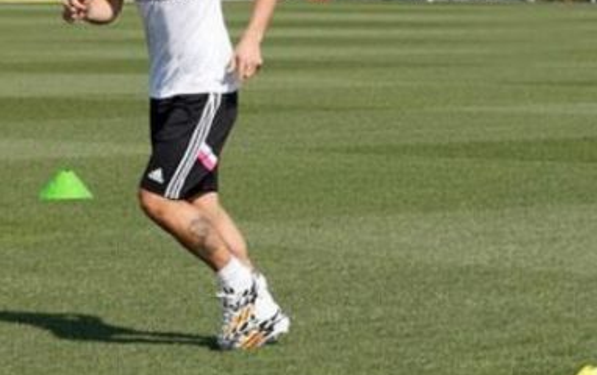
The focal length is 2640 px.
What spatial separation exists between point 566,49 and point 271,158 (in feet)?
80.9

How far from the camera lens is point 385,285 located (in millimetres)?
11867

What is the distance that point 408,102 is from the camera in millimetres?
28099

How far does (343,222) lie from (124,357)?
17.7ft

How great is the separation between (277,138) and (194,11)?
40.7 feet

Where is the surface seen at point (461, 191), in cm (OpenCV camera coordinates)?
(105, 2, 1702)

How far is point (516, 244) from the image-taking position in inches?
539

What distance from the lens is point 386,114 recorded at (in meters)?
25.9

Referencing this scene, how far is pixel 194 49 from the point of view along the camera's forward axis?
33.5 ft

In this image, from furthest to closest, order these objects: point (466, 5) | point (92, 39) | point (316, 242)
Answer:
1. point (466, 5)
2. point (92, 39)
3. point (316, 242)

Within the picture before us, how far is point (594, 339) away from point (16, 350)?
2183 mm

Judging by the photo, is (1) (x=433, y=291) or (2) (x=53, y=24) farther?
(2) (x=53, y=24)

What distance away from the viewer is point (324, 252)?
43.9 ft

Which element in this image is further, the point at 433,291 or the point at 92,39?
the point at 92,39

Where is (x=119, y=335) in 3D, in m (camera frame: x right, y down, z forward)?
(-0.69, 0.57, 10.23)

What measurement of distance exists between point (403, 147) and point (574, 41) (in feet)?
89.9

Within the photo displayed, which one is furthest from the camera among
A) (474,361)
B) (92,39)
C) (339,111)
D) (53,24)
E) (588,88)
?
(53,24)

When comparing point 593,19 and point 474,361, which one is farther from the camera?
point 593,19

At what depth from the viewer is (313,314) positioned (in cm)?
1081

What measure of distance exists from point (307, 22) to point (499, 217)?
145 ft

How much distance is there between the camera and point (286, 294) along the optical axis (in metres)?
11.6

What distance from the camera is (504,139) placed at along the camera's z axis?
22326 millimetres

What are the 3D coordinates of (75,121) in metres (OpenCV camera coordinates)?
(-2.11, -0.63, 24.99)
